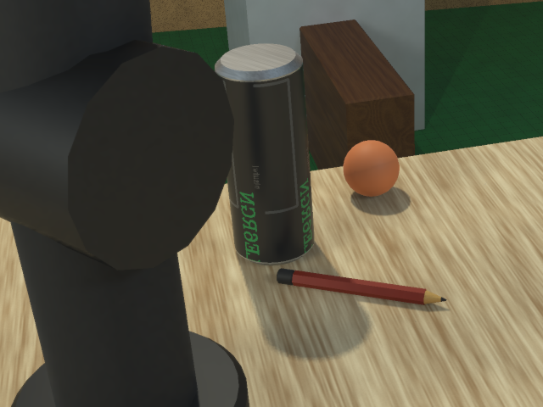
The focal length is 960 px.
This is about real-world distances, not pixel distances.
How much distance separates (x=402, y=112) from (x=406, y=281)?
1.316 meters

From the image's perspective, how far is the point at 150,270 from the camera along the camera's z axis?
1.336ft

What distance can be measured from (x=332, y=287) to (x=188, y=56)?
251 mm

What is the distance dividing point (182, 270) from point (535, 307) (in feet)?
0.725

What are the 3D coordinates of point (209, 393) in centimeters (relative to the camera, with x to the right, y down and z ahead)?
(-3.0, 9.2, 46.4)

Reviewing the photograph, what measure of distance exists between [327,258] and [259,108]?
0.118 meters

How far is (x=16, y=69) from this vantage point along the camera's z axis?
0.355 m

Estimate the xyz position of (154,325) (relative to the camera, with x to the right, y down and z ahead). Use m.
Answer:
(-0.051, 0.053, 0.419)

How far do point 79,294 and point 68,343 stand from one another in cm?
2.9

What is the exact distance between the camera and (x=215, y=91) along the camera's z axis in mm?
387

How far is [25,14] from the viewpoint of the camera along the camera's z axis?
1.131 ft

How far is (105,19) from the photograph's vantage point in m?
0.352

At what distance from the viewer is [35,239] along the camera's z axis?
39.1cm

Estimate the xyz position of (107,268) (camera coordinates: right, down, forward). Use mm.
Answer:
(-67, 27, 394)

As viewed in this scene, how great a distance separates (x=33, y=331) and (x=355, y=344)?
19.4cm

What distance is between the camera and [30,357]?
0.557m

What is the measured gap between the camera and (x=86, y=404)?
0.431 meters

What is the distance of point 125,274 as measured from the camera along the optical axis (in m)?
0.399
